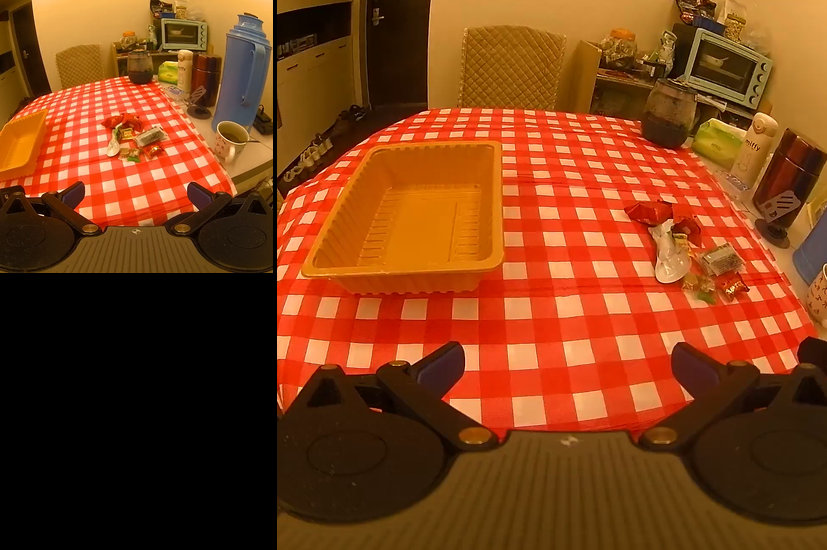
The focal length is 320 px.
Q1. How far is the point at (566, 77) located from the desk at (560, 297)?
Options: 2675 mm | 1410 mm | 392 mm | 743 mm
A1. 1410 mm

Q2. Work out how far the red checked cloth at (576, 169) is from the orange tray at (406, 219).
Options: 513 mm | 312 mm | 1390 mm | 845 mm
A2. 312 mm

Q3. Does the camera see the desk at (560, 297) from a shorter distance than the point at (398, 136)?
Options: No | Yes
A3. Yes

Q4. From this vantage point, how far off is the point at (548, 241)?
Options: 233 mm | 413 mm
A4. 413 mm

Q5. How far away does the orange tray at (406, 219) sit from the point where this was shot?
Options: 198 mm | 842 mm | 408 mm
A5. 408 mm

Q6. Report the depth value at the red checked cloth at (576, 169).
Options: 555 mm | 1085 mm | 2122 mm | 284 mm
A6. 555 mm

